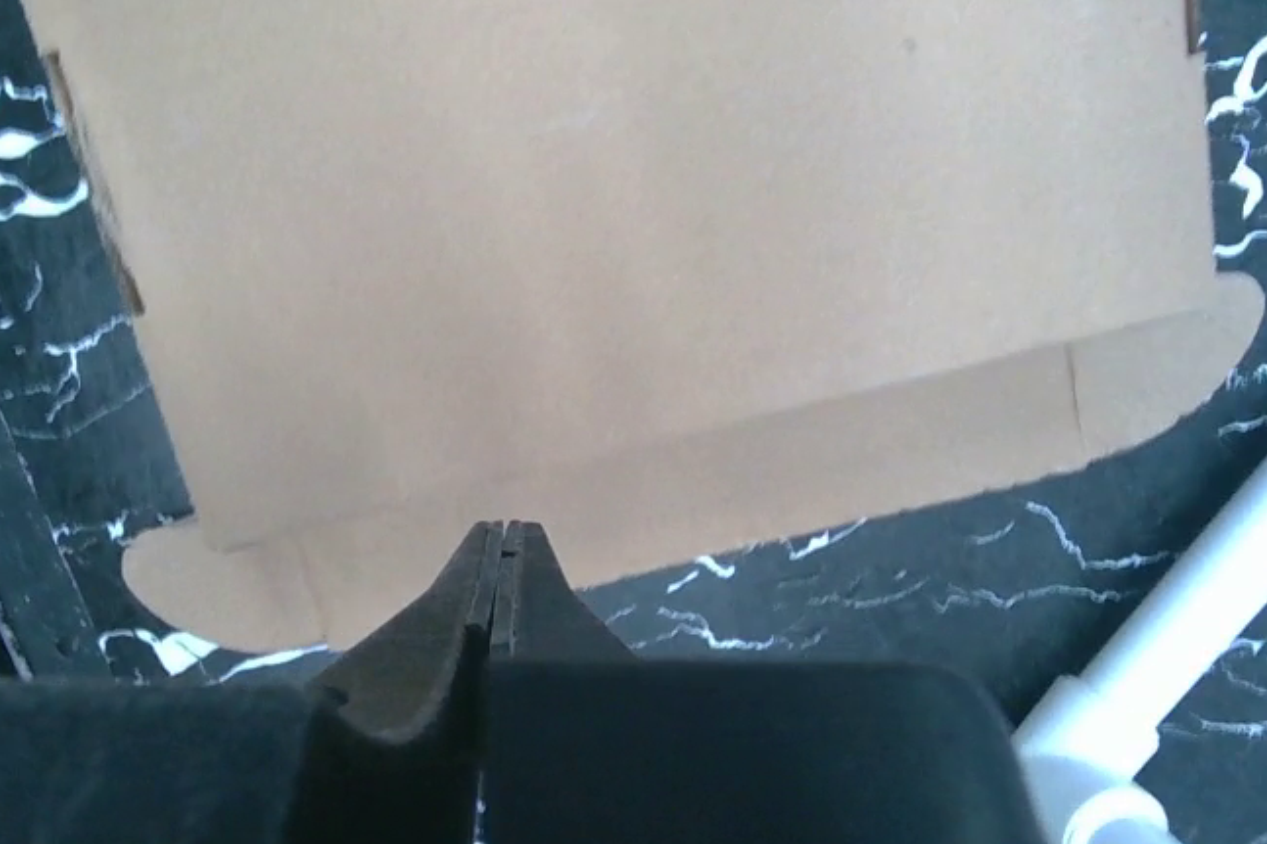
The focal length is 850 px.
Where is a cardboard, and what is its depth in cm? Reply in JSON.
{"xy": [682, 259], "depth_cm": 20.1}
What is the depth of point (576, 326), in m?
0.20
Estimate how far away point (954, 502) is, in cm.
28.4
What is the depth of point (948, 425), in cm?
27.8
